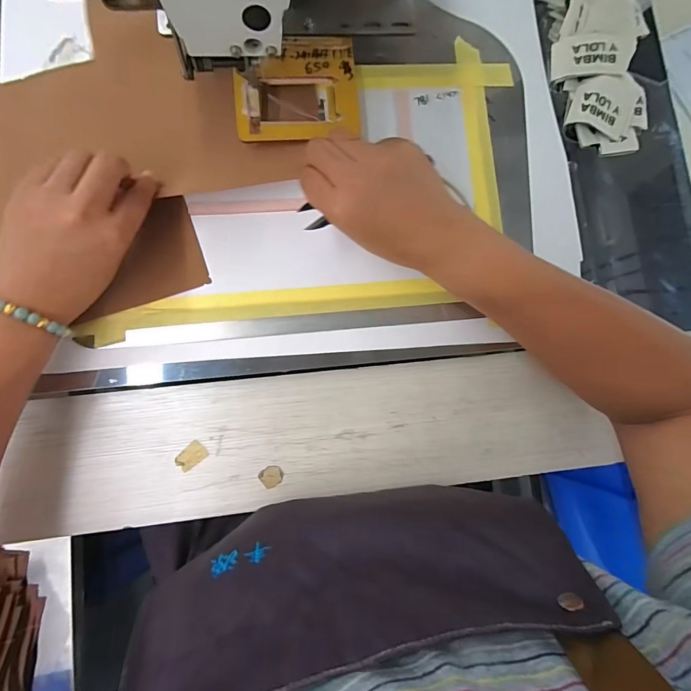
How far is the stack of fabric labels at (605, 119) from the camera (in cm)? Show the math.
Edge pixels: (564, 115), (647, 115)
Actual size ≈ 8.0 cm
Apparent size = 647 - 564 = 83 px
Focal length ≈ 390 px
Depth = focal length · actual size / apparent size = 390 · 8.0 / 83 = 37.6 cm
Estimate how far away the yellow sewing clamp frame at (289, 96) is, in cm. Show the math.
Edge pixels: (233, 90), (358, 90)
Actual size ≈ 10.9 cm
Apparent size = 358 - 233 = 125 px
Depth = focal length · actual size / apparent size = 390 · 10.9 / 125 = 34.0 cm
